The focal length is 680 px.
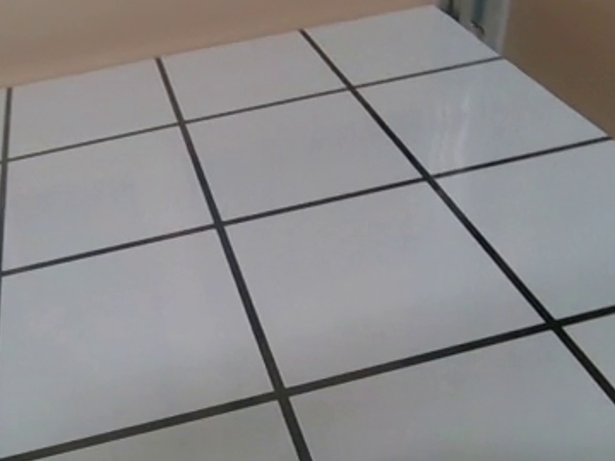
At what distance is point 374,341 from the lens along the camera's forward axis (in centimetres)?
24.5

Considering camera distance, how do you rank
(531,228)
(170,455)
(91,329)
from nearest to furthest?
(170,455), (91,329), (531,228)

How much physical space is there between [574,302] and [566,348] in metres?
0.025

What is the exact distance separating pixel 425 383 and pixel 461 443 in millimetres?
25

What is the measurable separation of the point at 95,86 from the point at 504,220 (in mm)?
266

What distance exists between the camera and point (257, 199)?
1.042 feet

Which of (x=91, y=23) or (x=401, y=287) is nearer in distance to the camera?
(x=401, y=287)

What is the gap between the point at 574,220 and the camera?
0.974ft

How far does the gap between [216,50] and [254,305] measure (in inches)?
9.77

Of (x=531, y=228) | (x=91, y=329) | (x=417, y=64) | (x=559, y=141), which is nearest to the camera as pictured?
(x=91, y=329)

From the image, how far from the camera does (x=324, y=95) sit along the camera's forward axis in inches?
15.73

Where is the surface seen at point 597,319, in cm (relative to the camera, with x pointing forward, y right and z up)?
(25.1, 10.1, -3.2)

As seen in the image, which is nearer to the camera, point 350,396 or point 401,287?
point 350,396

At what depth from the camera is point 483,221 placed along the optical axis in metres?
0.298

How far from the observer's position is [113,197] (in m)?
0.324

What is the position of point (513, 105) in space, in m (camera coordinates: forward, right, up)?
(0.377, 0.107, 0.065)

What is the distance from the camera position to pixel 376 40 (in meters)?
0.454

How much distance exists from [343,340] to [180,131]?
0.178 meters

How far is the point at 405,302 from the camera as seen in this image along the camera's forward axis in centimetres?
26.0

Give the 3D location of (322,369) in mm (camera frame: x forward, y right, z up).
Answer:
(235, 5, -48)

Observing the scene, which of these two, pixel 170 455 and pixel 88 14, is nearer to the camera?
pixel 170 455

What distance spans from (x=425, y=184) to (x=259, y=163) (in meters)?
0.081

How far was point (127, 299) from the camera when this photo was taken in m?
0.266
